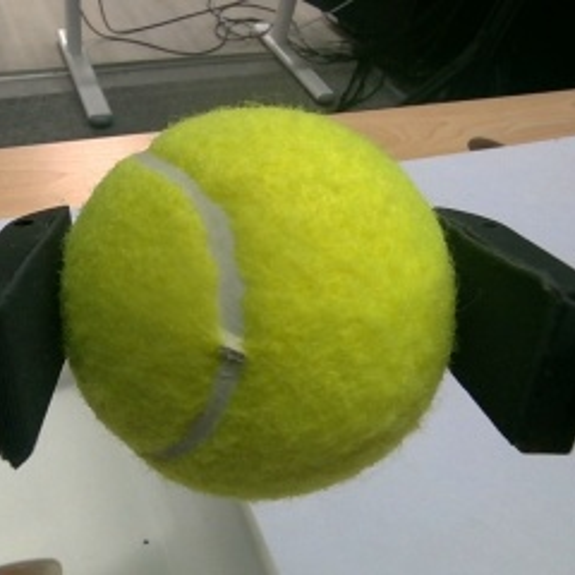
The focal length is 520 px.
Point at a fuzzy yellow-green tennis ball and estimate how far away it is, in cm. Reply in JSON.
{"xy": [259, 281], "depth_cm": 7.3}
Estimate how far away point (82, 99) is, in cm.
159.1
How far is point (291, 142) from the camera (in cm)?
8.0
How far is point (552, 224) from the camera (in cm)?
41.0
